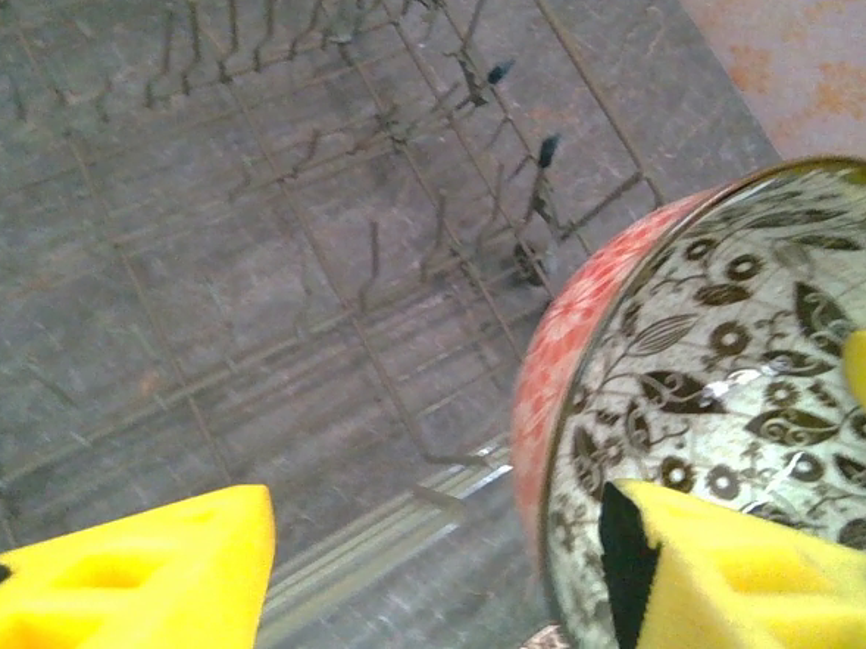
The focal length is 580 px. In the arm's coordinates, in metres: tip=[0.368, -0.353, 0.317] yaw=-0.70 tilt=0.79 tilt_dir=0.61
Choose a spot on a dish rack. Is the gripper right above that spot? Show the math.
Dish rack: at (405, 164)
Where the gripper would land: (323, 489)
Gap right in the image ≈ 0.052 m
Gap up in the image ≈ 0.238 m
Image right, in the arm's axes = (cos(yaw), sin(yaw)) = (cos(-0.70), sin(-0.70)) = (0.765, -0.644)
Image up, in the arm's axes = (-sin(yaw), cos(yaw)) = (0.644, 0.765)
Move = gap right * image right + gap up * image up = 0.052 * (0.765, -0.644) + 0.238 * (0.644, 0.765) = (0.193, 0.149) m
Goal = tip + move = (0.368, -0.353) + (0.193, 0.149) = (0.561, -0.204) m
Length of the move = sqrt(0.193^2 + 0.149^2) = 0.244 m
Lined up (within 0.02 m)? 0.244 >= 0.02, so no
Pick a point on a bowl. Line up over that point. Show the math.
Bowl: at (700, 371)
Where the gripper would land: (323, 489)
Gap right in the image ≈ 0.089 m
Gap up in the image ≈ 0.033 m
Image right, in the arm's axes = (cos(yaw), sin(yaw)) = (cos(-0.70), sin(-0.70)) = (0.765, -0.644)
Image up, in the arm's axes = (-sin(yaw), cos(yaw)) = (0.644, 0.765)
Move = gap right * image right + gap up * image up = 0.089 * (0.765, -0.644) + 0.033 * (0.644, 0.765) = (0.089, -0.032) m
Goal = tip + move = (0.368, -0.353) + (0.089, -0.032) = (0.457, -0.385) m
Length of the move = sqrt(0.089^2 + (-0.032)^2) = 0.095 m
Lined up before moving (within 0.02 m)? 0.095 >= 0.02, so no
